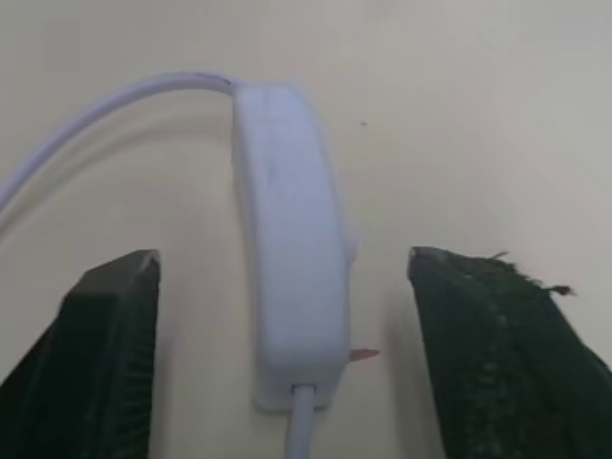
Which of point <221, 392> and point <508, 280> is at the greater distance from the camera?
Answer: Point <221, 392> is more distant.
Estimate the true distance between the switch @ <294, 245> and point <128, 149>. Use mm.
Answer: Around 69 mm.
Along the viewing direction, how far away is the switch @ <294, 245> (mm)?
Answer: About 101 mm.
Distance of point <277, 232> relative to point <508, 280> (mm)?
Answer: The distance is about 34 mm.
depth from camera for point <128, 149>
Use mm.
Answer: Roughly 153 mm from the viewpoint.
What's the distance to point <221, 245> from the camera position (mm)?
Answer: It's about 134 mm away.
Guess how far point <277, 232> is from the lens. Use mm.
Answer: Depth: 102 mm.
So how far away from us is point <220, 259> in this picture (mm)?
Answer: Looks like 133 mm.
